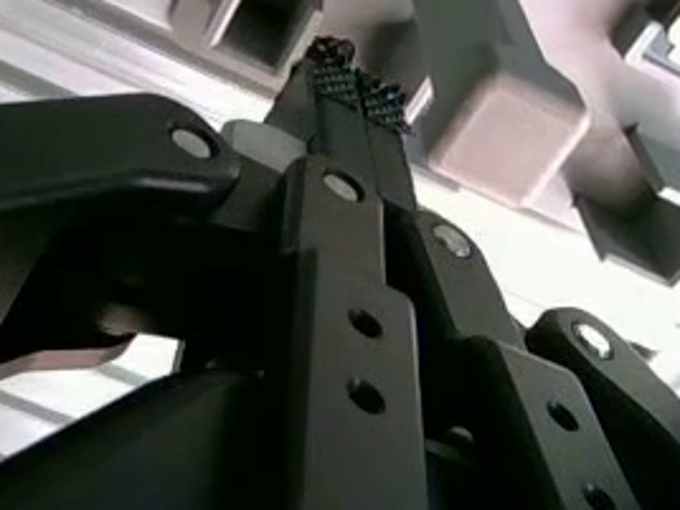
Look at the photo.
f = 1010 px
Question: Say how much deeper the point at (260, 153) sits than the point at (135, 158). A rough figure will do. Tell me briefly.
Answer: Roughly 27 mm farther from the camera.

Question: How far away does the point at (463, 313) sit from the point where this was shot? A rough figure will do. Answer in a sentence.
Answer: It's about 113 mm away.

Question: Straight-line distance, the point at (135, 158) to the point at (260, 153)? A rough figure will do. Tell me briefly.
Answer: Just about 30 mm.

